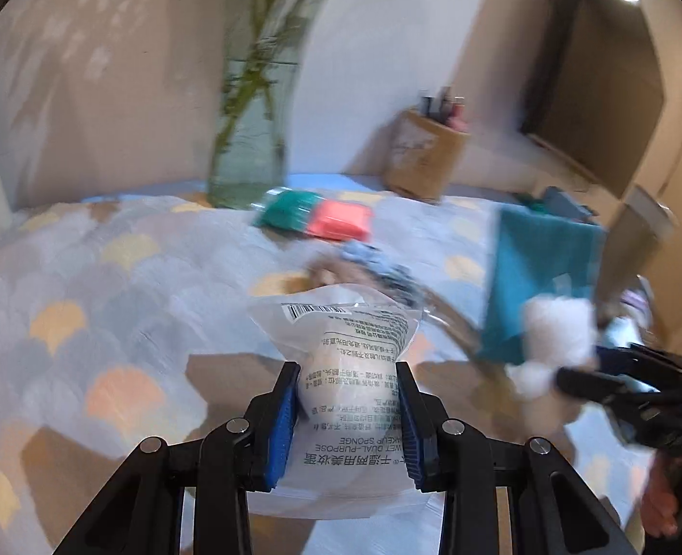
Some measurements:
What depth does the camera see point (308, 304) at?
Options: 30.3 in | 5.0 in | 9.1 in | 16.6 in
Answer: 5.0 in
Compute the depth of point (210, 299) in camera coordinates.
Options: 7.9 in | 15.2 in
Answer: 7.9 in
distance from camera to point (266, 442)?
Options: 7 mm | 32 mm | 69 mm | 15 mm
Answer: 69 mm
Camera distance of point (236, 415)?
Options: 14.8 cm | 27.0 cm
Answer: 14.8 cm
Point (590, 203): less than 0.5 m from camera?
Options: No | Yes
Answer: No
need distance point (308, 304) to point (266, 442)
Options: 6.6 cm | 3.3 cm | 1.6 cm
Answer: 6.6 cm
